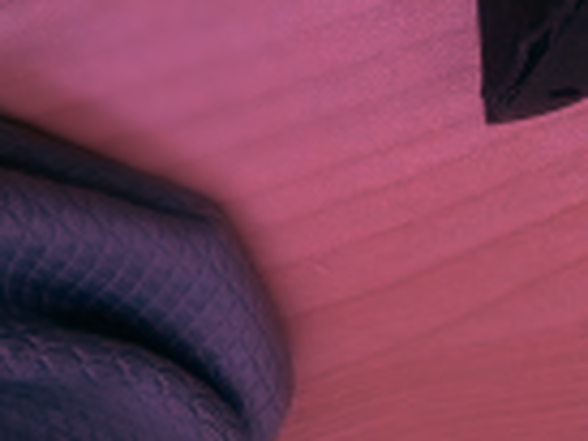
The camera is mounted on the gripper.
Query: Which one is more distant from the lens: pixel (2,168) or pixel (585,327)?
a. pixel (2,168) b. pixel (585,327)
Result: b.
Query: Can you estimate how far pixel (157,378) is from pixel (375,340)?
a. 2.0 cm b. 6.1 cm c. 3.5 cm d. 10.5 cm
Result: c.
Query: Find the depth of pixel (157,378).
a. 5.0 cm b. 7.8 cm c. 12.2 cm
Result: c.
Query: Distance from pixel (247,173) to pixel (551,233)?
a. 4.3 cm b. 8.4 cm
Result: a.
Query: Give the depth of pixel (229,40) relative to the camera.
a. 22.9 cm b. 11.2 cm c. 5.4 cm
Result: b.
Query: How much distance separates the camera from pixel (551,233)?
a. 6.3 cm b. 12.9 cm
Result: b.
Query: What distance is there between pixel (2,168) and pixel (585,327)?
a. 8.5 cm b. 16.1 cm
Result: a.
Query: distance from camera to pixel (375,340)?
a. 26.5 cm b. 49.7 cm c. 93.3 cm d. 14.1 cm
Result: d.
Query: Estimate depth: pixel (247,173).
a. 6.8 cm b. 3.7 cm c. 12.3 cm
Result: c.
